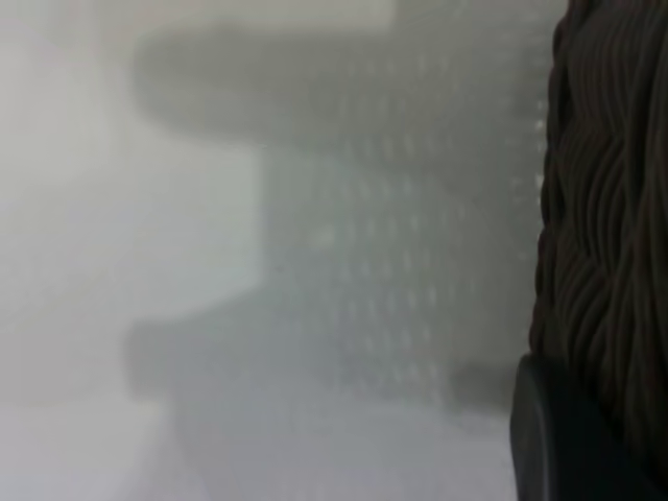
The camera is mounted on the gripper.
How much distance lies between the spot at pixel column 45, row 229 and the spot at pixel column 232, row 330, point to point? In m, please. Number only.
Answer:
0.059
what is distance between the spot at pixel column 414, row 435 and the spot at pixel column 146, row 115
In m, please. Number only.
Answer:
0.125
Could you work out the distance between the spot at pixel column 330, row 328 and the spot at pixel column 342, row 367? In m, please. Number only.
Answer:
0.013
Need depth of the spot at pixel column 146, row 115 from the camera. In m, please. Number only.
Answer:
0.178
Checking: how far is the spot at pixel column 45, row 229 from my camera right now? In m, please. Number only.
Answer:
0.181
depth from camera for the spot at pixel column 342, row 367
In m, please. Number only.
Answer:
0.196
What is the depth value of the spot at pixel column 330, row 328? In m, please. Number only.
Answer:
0.193
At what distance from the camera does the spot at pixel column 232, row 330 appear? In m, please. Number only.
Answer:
0.191
